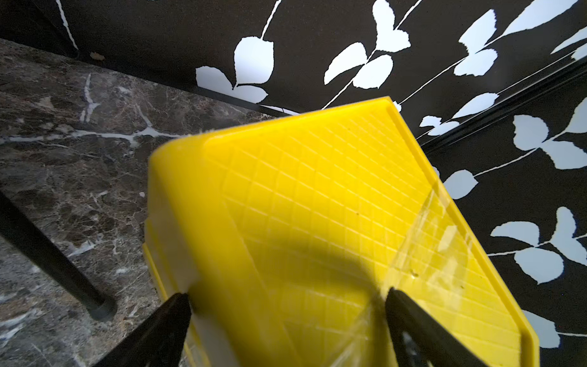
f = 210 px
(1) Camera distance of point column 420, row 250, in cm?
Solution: Somewhere near 13.4 centimetres.
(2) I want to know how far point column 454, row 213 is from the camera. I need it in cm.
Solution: Point column 454, row 213 sits about 17.1 centimetres away.
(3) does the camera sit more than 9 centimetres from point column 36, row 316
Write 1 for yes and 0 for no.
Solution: 1
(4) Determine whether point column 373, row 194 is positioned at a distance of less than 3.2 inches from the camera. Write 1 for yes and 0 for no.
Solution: 0
